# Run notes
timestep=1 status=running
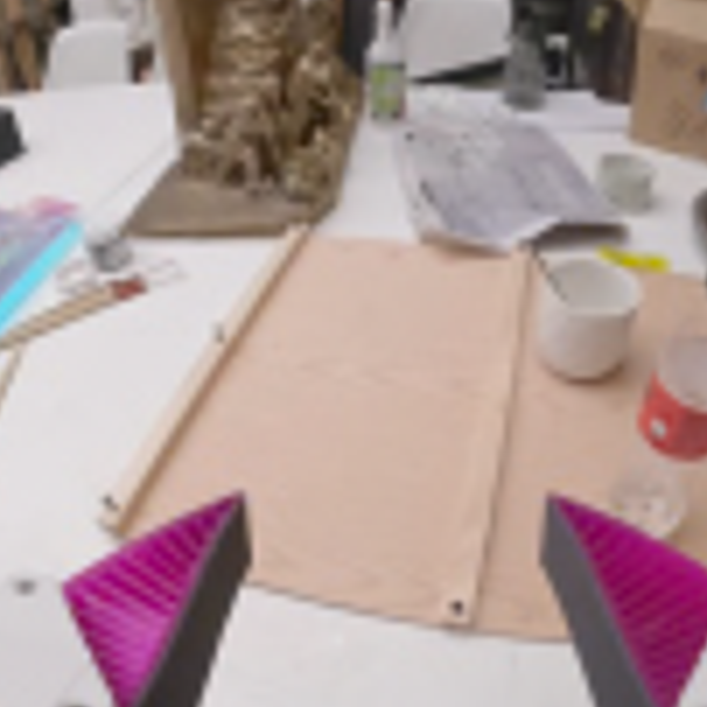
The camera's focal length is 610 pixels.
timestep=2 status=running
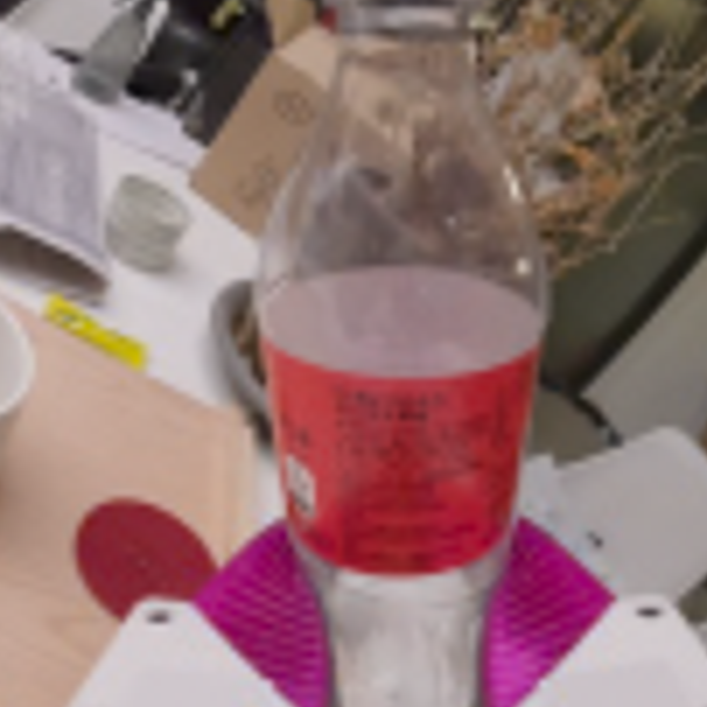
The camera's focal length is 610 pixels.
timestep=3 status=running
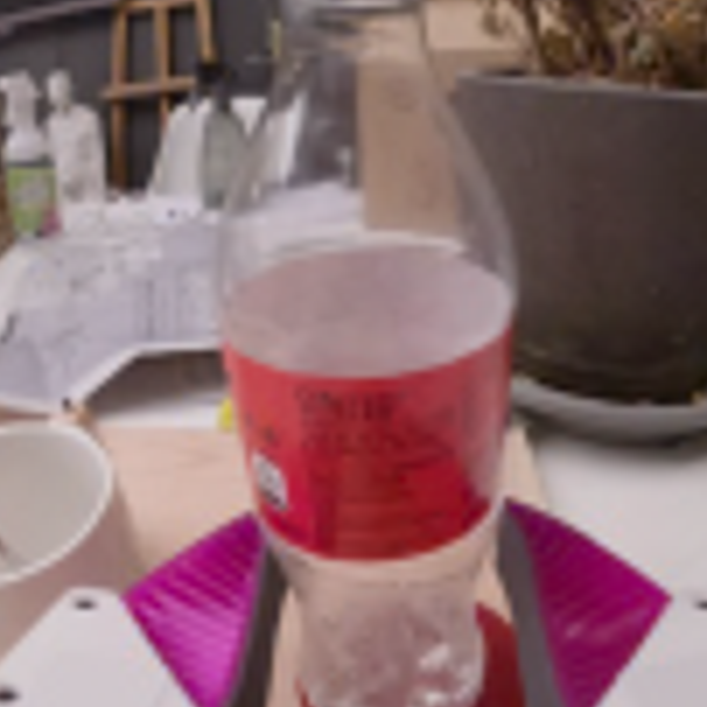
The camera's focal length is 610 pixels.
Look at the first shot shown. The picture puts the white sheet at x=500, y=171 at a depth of 85 cm.
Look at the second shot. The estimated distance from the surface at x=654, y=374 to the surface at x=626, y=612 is 408 cm.
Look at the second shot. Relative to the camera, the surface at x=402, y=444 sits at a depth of 9 cm.
